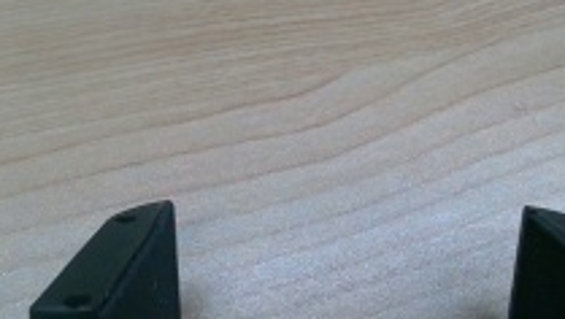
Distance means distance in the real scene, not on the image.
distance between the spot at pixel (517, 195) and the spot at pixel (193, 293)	70 millimeters
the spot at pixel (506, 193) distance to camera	124 millimeters
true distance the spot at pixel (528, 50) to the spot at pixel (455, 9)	21 millimeters
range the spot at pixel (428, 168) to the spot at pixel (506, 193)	17 millimeters
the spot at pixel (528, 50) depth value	147 millimeters
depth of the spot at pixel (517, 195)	123 millimeters
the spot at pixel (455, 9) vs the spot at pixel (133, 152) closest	The spot at pixel (133, 152)
